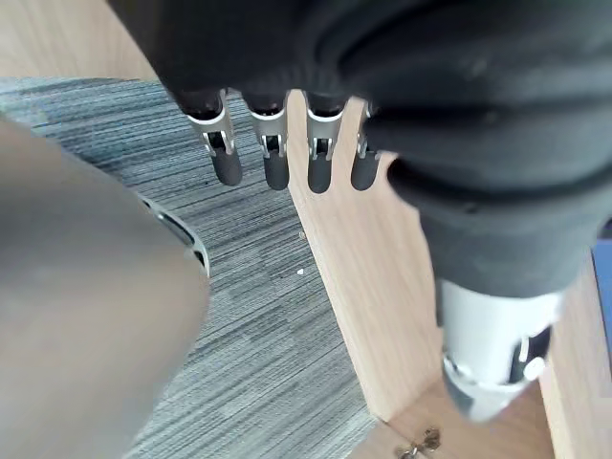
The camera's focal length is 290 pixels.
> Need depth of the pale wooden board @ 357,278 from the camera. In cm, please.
67.6 centimeters.
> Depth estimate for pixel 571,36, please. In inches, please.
1.3 inches.
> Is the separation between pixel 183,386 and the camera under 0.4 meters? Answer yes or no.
No.
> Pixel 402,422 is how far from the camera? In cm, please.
67.4 centimeters.
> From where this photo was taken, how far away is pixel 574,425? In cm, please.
31.6 centimeters.
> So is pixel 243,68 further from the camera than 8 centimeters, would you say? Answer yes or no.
No.
